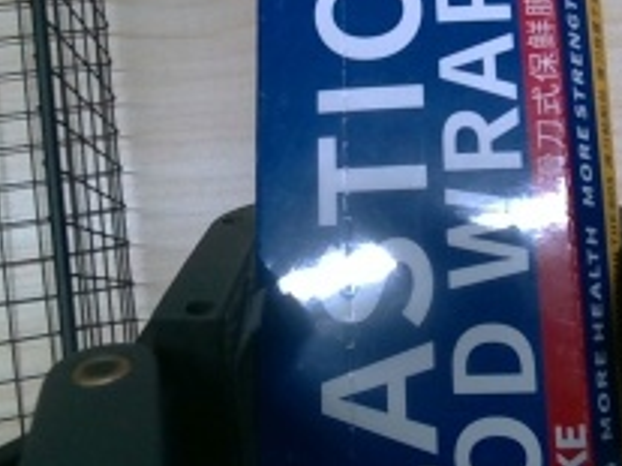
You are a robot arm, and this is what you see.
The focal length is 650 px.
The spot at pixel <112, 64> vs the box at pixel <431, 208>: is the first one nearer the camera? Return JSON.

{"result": false}

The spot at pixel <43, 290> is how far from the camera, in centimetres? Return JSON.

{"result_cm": 23.2}

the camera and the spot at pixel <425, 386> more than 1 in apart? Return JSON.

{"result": true}

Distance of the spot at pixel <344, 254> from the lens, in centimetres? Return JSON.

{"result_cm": 8.3}

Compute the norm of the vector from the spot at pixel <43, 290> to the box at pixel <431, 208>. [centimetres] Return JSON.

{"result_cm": 18.5}

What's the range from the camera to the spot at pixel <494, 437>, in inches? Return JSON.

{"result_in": 3.0}

